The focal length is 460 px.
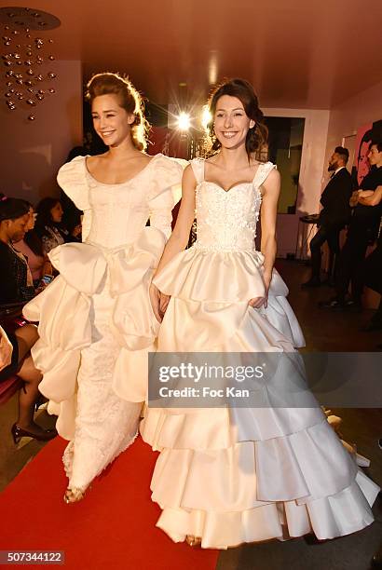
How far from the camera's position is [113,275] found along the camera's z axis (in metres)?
2.23

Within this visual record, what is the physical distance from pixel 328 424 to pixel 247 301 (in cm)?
72

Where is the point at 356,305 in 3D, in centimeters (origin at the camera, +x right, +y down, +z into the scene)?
(240, 29, 661)

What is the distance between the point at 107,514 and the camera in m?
2.22

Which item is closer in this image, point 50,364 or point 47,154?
point 50,364

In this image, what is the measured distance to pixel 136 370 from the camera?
2.28 m

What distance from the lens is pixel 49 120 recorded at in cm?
669

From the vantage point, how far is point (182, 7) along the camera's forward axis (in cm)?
429

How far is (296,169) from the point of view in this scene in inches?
432

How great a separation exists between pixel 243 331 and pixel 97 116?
4.12 feet

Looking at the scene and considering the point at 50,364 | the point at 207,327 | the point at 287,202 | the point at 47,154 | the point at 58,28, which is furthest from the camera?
the point at 287,202

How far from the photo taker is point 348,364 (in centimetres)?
454

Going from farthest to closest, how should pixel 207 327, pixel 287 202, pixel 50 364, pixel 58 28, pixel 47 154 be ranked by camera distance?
pixel 287 202 → pixel 47 154 → pixel 58 28 → pixel 50 364 → pixel 207 327

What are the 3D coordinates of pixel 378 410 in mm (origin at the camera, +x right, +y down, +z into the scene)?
(1484, 990, 3598)

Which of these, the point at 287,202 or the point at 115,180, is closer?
the point at 115,180

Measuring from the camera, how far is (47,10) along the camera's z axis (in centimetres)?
451

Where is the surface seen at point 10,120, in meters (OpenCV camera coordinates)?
(-2.62, -2.39, 6.62)

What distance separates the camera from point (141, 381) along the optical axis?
89.8 inches

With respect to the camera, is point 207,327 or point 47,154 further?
point 47,154

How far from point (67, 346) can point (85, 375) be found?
21 centimetres

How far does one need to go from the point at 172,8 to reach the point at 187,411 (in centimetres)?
400

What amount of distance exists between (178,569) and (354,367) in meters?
3.07

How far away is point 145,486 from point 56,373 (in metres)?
0.78
